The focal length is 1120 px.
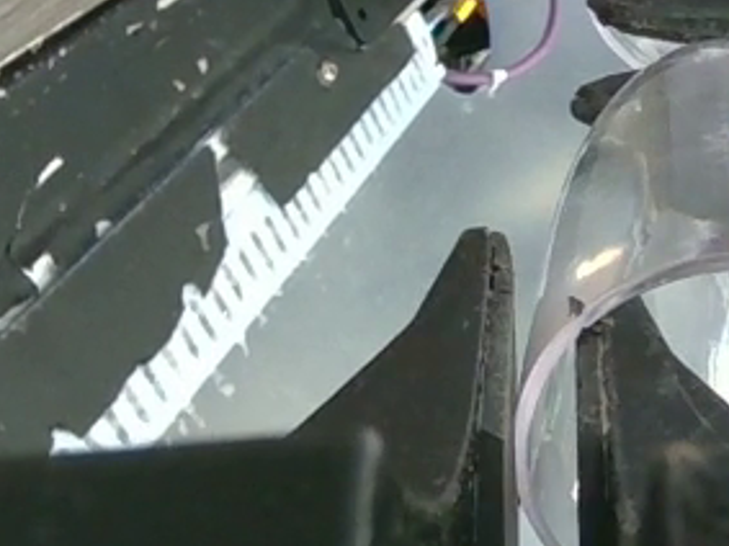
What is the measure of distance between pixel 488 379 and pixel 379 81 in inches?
18.10

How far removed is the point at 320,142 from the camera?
509 mm

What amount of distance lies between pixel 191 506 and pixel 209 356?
0.41 meters

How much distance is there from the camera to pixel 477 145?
24.60 inches

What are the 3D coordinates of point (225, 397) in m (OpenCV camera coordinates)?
(-0.049, 0.046, 0.444)

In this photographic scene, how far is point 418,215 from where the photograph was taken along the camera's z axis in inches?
22.30

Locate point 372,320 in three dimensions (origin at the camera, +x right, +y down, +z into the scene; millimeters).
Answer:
(6, 21, 523)

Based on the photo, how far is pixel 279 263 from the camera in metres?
0.48

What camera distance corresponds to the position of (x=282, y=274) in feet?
1.57

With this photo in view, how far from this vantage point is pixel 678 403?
0.09 meters

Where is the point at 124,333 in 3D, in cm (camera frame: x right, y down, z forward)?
(-7.9, 1.9, 40.7)

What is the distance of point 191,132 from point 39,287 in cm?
9.3

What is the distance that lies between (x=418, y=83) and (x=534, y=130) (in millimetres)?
127

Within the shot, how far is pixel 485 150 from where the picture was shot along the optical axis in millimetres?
632

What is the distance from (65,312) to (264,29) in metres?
0.16

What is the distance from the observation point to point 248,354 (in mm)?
457

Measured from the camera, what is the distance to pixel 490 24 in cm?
65.7

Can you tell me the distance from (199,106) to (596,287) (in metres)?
0.35
